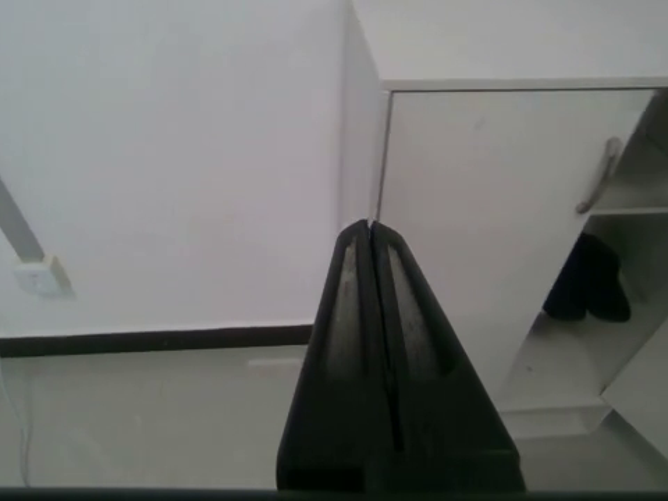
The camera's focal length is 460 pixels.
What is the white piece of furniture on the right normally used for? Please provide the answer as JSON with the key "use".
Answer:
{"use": "storing items"}
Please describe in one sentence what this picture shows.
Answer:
A dark gripper with closed fingers is seen in front of a white cabinet with a partly open door and dark items inside, beside a plain white wall with a dark skirting board and a pale floor.
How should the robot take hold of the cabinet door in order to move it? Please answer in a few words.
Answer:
Grip the handle and pull gently.
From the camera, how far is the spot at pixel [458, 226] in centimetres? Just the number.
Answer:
48.0
